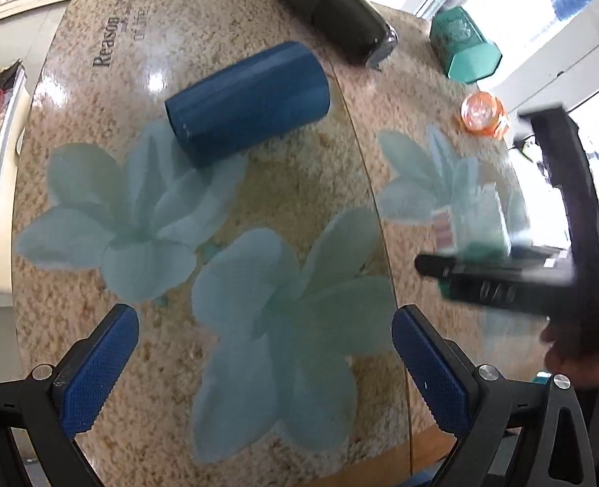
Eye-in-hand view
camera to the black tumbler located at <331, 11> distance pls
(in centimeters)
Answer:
26.1 cm
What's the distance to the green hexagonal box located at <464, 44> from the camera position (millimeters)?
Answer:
318 mm
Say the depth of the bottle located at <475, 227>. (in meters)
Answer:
0.186 m
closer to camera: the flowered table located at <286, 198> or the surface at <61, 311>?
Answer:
the surface at <61, 311>
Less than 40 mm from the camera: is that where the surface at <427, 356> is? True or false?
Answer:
false
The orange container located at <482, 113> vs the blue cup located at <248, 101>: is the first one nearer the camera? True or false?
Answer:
false
